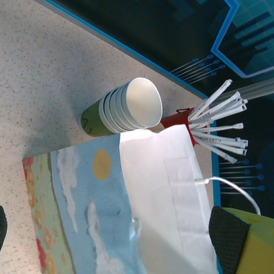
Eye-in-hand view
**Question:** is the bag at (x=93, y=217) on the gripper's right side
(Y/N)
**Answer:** N

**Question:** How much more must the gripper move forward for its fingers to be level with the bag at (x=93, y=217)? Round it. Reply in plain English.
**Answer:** The along-axis distance from the fingertips to the bag at (x=93, y=217) works out to 4 inches.

